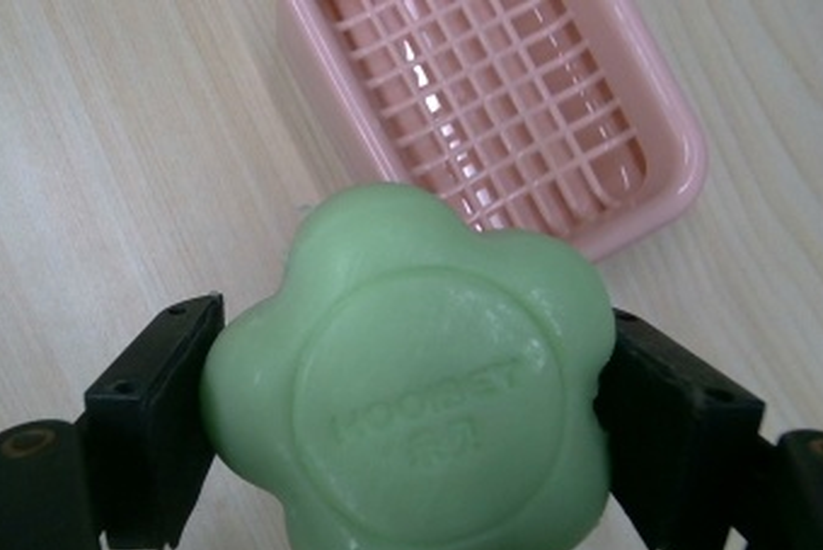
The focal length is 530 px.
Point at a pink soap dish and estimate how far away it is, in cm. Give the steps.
Pixel: (492, 115)
Edges: (354, 129), (698, 129)
Size in the image = 698 - 354 = 344 px
Actual size ≈ 9.2 cm
Depth = focal length × actual size / size in the image = 530 × 9.2 / 344 = 14.2 cm
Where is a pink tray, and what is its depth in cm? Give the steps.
Pixel: (664, 170)
Edges: (352, 129), (695, 129)
Size in the image = 695 - 352 = 343 px
Actual size ≈ 9.2 cm
Depth = focal length × actual size / size in the image = 530 × 9.2 / 343 = 14.2 cm
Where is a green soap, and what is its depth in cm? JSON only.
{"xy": [410, 393], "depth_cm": 6.8}
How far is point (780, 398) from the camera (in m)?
0.173
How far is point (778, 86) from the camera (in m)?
0.174
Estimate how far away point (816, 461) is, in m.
0.059
